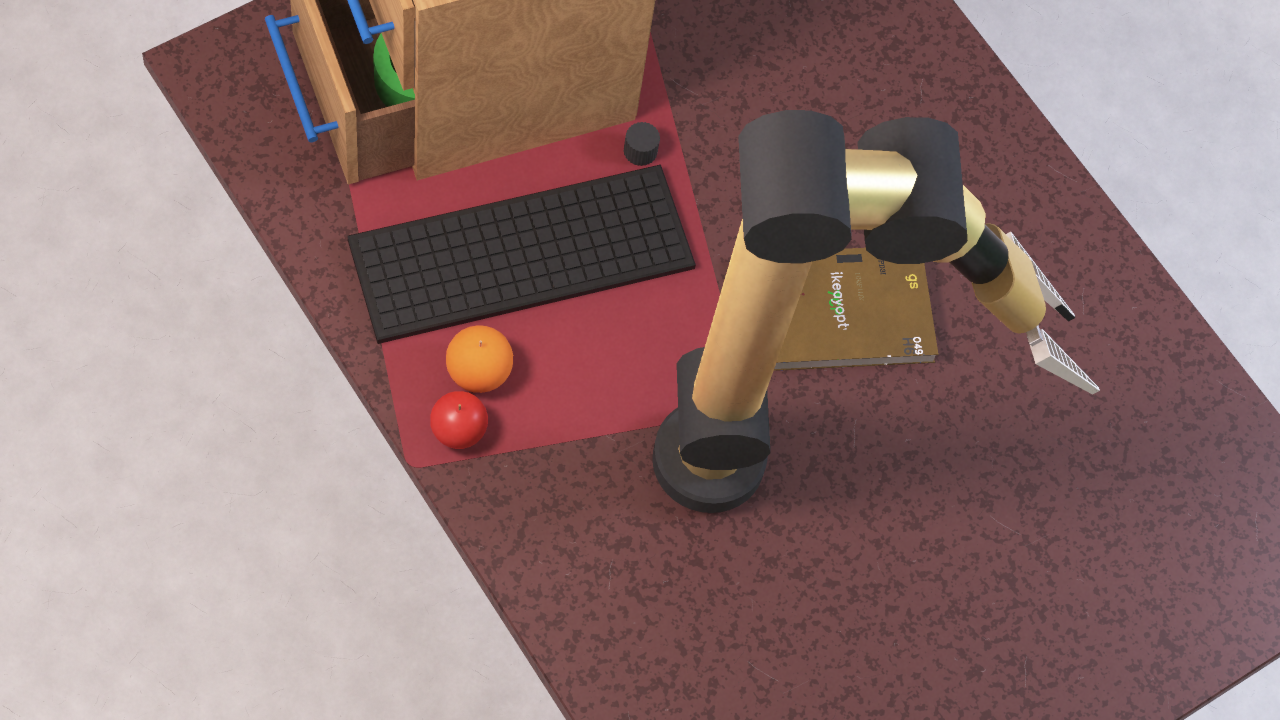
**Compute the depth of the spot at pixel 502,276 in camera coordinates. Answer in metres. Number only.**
2.75

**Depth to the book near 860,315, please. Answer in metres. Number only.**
2.76

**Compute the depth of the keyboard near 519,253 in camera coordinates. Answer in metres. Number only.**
2.77

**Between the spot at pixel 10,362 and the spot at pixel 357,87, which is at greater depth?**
spot at pixel 10,362

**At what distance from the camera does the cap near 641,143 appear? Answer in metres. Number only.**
2.82

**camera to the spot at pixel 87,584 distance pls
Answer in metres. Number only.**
3.47

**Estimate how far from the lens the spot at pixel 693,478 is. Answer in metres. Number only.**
2.65

